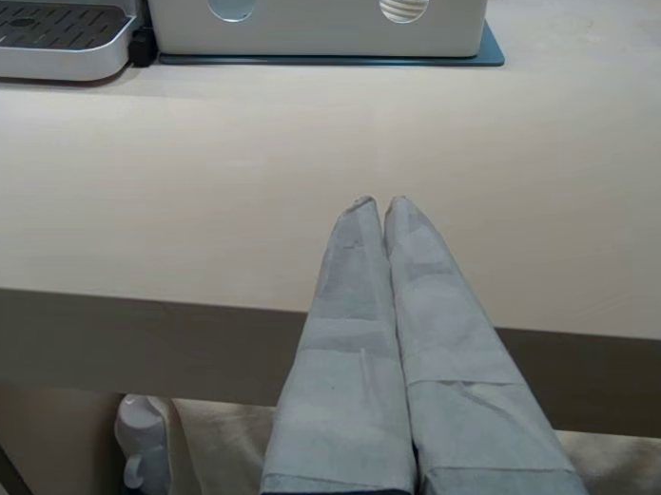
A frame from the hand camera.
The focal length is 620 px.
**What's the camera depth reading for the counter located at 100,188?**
0.402m

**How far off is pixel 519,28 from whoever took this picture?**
0.603m

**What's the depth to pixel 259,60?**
0.537m

